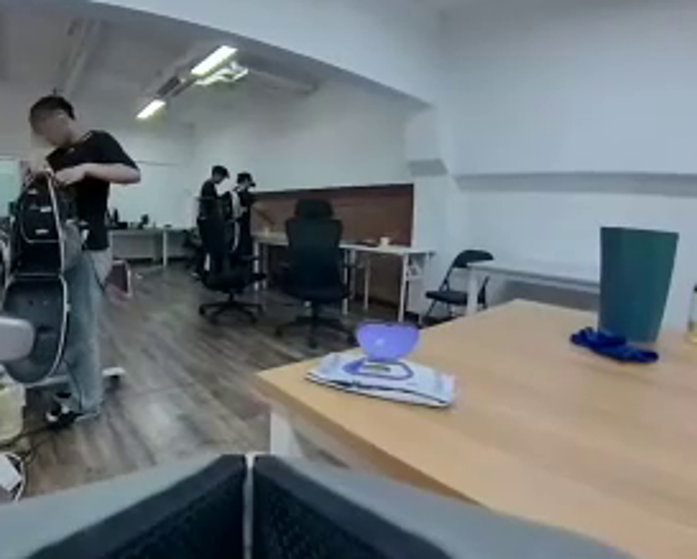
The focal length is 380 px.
Prompt: Which lies at a shorter distance from the camera: the pack near [381, 376] or pixel [136, 59]? Answer in a sentence.
Response: Of the pack near [381, 376] and pixel [136, 59], the shallower in depth is the pack near [381, 376].

Prompt: Ranking pixel [328, 156] and pixel [414, 113] by distance from the camera, which comes out farther? Answer in a sentence.
Response: Of pixel [328, 156] and pixel [414, 113], the one farther from the camera is pixel [328, 156].

Prompt: Find the distance between pixel [529, 169] and the camera. Answer in m. Round it. Answer in a sentence.
Response: In this image, the depth of pixel [529, 169] is roughly 3.2 m.

Prompt: Find the distance between pixel [243, 442] and the camera. Answer in m. Round it. Answer in a sentence.
Response: The camera's distance to pixel [243, 442] comes out to 1.6 m.

Prompt: Please tell me the depth of pixel [550, 172] as seen from the camera. Answer in m. Round it. Answer in a sentence.
Response: Pixel [550, 172] appears at a camera distance of 3.1 m.

Prompt: From where this photo was taken, how far away is pixel [266, 123]? Answer in m. Round it. Answer in a sentence.
Response: Looking through the camera, pixel [266, 123] is about 5.7 m away.

